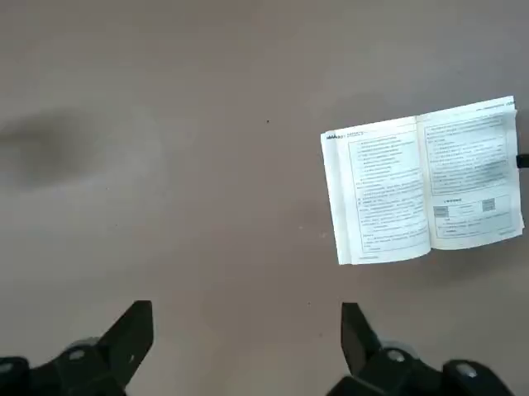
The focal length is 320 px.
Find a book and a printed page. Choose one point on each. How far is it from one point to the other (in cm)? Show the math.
Book: at (423, 183), depth ≈ 55.2 cm
Printed page: at (375, 183), depth ≈ 52.9 cm
Offset in the image plane ≈ 9.2 cm
Depth offset = 55.2 - 52.9 = 2.3 cm
Total distance = sqrt(offset in the image plane^2 + depth offset^2) = sqrt(9.2^2 + 2.3^2) = 9.5 cm
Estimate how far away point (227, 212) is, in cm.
56.4
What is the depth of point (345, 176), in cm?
53.7
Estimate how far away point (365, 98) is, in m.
0.543
